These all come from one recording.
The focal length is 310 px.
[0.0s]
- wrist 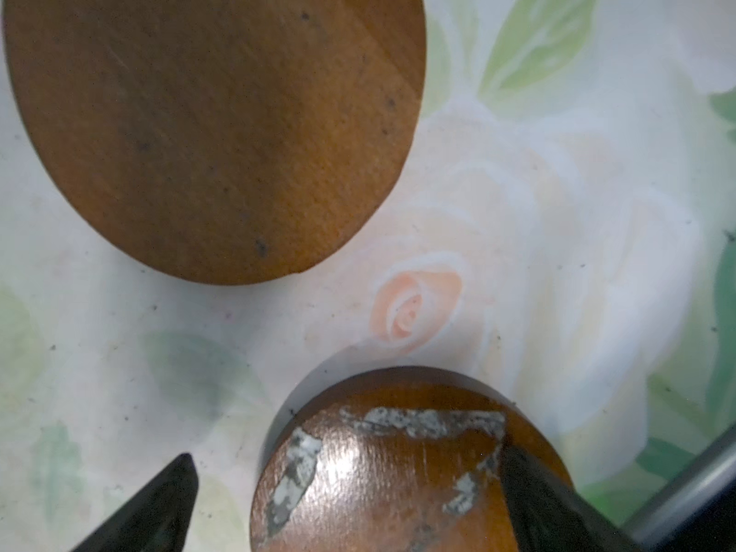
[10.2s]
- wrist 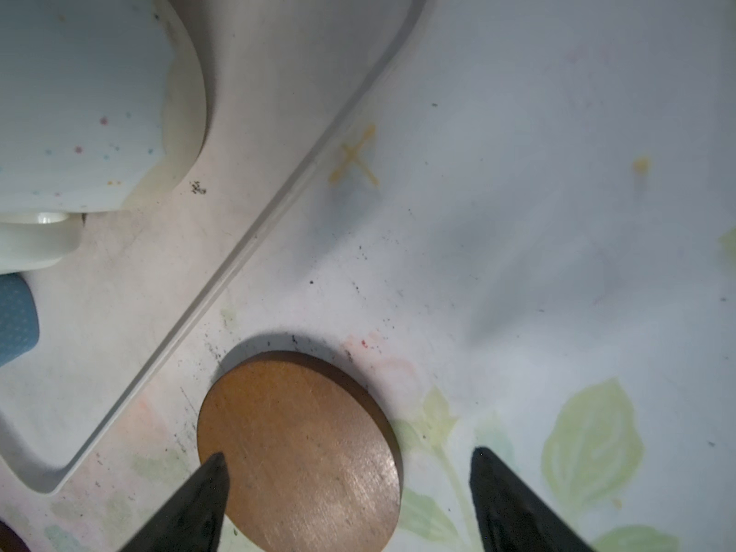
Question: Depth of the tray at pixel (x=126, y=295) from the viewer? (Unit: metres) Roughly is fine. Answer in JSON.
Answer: {"value_m": 0.16}

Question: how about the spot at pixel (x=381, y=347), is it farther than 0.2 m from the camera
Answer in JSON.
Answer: {"value": false}

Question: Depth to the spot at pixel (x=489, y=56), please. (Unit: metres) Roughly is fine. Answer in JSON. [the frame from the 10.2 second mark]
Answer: {"value_m": 0.11}

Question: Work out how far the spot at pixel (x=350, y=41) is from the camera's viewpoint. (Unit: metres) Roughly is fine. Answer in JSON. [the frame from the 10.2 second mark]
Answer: {"value_m": 0.12}

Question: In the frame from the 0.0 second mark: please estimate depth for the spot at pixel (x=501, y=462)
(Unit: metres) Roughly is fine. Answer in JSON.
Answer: {"value_m": 0.09}

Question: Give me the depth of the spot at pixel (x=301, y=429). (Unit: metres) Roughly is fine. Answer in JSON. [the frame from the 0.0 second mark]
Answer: {"value_m": 0.09}

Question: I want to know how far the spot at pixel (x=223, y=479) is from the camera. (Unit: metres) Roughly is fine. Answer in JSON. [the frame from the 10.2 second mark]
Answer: {"value_m": 0.09}

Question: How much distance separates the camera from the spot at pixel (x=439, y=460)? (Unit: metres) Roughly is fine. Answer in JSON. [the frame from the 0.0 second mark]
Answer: {"value_m": 0.09}

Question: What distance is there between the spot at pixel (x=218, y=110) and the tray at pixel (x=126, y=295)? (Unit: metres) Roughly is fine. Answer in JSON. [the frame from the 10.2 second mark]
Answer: {"value_m": 0.11}

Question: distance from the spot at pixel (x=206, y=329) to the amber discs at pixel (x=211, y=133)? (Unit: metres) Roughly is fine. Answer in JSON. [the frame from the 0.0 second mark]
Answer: {"value_m": 0.06}

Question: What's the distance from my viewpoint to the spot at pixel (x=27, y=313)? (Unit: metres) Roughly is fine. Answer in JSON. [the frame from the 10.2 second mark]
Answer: {"value_m": 0.18}

